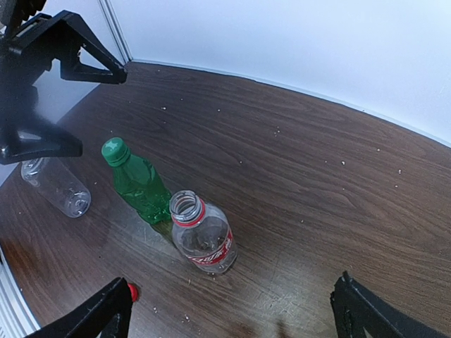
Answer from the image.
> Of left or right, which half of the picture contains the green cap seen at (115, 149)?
Left
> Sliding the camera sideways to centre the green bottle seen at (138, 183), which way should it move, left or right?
Left
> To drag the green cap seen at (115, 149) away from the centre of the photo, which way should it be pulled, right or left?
Left
